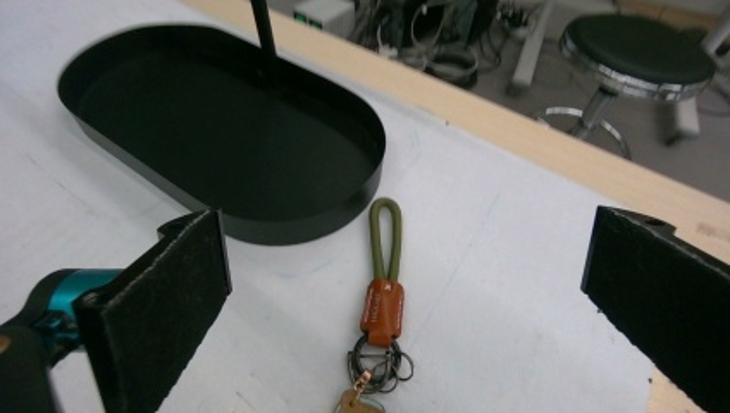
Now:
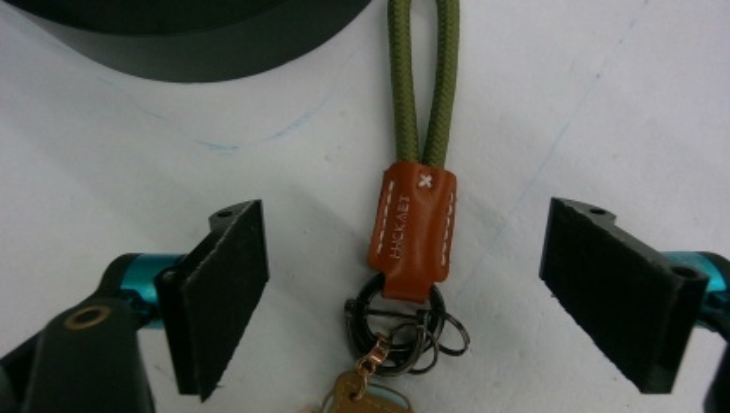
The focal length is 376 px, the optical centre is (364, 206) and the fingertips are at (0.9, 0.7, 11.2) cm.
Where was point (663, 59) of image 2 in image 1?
[500, 238]
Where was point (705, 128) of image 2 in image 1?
[524, 268]
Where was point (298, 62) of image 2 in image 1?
[326, 238]
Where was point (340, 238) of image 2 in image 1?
[344, 321]
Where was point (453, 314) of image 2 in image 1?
[406, 353]
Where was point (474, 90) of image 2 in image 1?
[410, 250]
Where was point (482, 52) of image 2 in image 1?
[413, 234]
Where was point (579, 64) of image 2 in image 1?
[460, 240]
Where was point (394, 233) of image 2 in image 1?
[373, 310]
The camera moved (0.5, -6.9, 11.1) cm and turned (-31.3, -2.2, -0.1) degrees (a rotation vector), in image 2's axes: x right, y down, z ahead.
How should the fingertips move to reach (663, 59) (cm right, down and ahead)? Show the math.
Match in image 1: (500, 238)
Lens distortion: small
Without the rotation = (500, 238) rotated by (31.3, 2.2, 0.1) degrees = (534, 18)
Disparity in x = 534 - 663 = -129 px
Pixels from centre = 534 - 364 = 170 px
Depth = (focal length × move right - pixels from centre × move ahead) / disparity = (376 × 0.5 - 170 × 11.1) / (-129) = (188 - 1887) / (-129) = -1699 / (-129) = 13.2 cm
Right of the camera = (x - centre x) × depth / focal length = (663 - 364) × 13.2 / 376 = 10.5 cm
Down from the camera = (y - centre y) × depth / focal length = (59 - 206) × 13.2 / 376 = -5.2 cm
Offset = (right, down, depth) - fingertips = (10.5, -5.2, 13.2) - (0.9, 0.7, 11.2) = (9.6, -5.9, 2.0) cm
Between the fingers? no
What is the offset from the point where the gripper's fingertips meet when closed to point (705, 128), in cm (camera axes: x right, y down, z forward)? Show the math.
Match in image 1: (524, 268)
Lens distortion: small
Without the rotation = (524, 268) rotated by (31.3, 2.2, 0.1) degrees = (553, 54)
Disparity in x = 553 - 705 = -152 px
Pixels from centre = 553 - 364 = 189 px
Depth = (focal length × move right - pixels from centre × move ahead) / disparity = (376 × 0.5 - 189 × 11.1) / (-152) = (188 - 2097.9) / (-152) = -1909.9 / (-152) = 12.6 cm
Right of the camera = (x - centre x) × depth / focal length = (705 - 364) × 12.6 / 376 = 11.4 cm
Down from the camera = (y - centre y) × depth / focal length = (128 - 206) × 12.6 / 376 = -2.6 cm
Offset = (right, down, depth) - fingertips = (11.4, -2.6, 12.6) - (0.9, 0.7, 11.2) = (10.5, -3.3, 1.4) cm
Between the fingers? no
